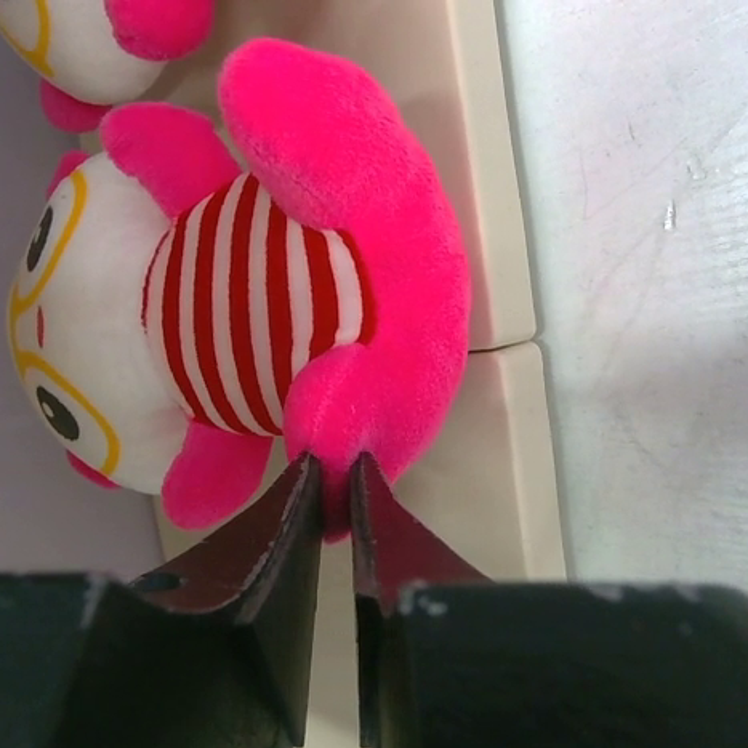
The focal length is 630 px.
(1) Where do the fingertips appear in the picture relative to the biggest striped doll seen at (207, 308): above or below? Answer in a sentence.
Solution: The fingertips appear below the biggest striped doll seen at (207, 308) in the picture.
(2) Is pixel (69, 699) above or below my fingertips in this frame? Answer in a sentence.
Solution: Pixel (69, 699) appears below the fingertips in the frame.
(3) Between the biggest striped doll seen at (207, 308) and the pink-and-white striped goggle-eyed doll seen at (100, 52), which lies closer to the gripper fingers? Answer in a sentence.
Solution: Measured against the biggest striped doll seen at (207, 308) and the pink-and-white striped goggle-eyed doll seen at (100, 52), the gripper tips sit closer to the biggest striped doll.
